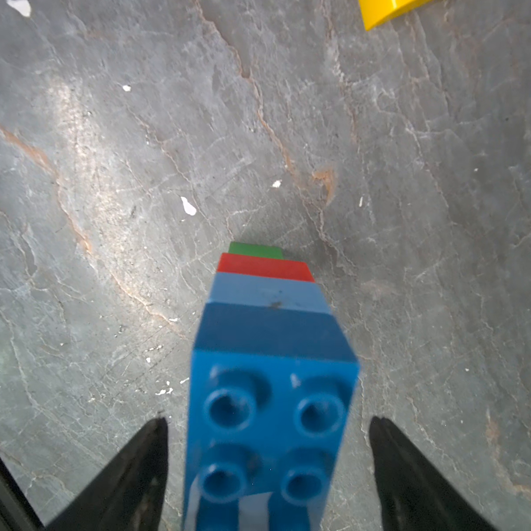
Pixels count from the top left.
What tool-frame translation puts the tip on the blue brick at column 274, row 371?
right 0.0 centimetres; up 4.7 centimetres; back 2.1 centimetres
